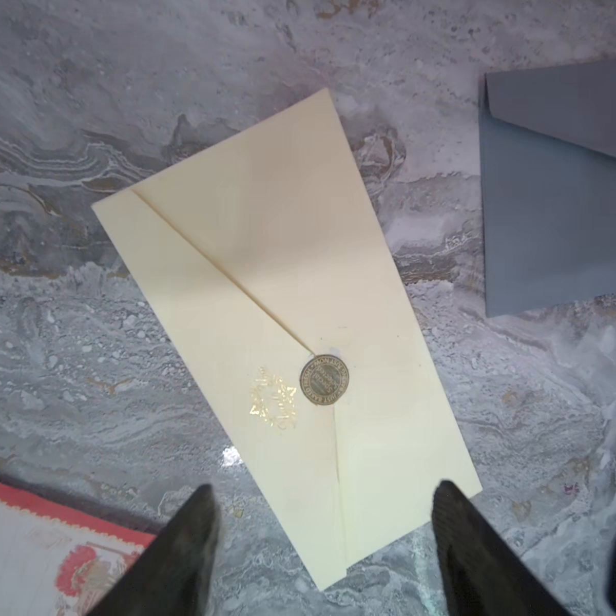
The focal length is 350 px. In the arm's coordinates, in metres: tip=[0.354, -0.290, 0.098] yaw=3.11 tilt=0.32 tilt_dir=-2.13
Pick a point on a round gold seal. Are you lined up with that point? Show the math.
Round gold seal: at (326, 370)
Where the gripper would land: (300, 376)
Offset right in the picture ≈ 0.014 m
Offset up in the picture ≈ 0.002 m
Picture right, in the arm's axes = (cos(yaw), sin(yaw)) = (cos(3.11), sin(3.11)) = (-1.000, 0.032)
Picture up, in the arm's axes = (-sin(yaw), cos(yaw)) = (-0.032, -1.000)
Move = offset right × picture right + offset up × picture up = 0.014 × (-1.000, 0.032) + 0.002 × (-0.032, -1.000) = (-0.014, -0.002) m
New position = tip + move = (0.354, -0.290) + (-0.014, -0.002) = (0.340, -0.292) m
Length of the move = √((-0.014)² + (-0.002)²) = 0.014 m
Lined up (within 0.02 m)? 0.014 < 0.02, so yes
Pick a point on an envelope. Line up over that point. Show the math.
Envelope: at (247, 236)
Where the gripper would land: (300, 376)
Offset right in the picture ≈ -0.022 m
Offset up in the picture ≈ 0.066 m
Picture right, in the arm's axes = (cos(yaw), sin(yaw)) = (cos(3.11), sin(3.11)) = (-1.000, 0.032)
Picture up, in the arm's axes = (-sin(yaw), cos(yaw)) = (-0.032, -1.000)
Move = offset right × picture right + offset up × picture up = -0.022 × (-1.000, 0.032) + 0.066 × (-0.032, -1.000) = (0.020, -0.067) m
New position = tip + move = (0.354, -0.290) + (0.020, -0.067) = (0.374, -0.357) m
Length of the move = √(0.020² + (-0.067)²) = 0.070 m
Lined up to begin with (within 0.02 m)? 0.070 ≥ 0.02, so no
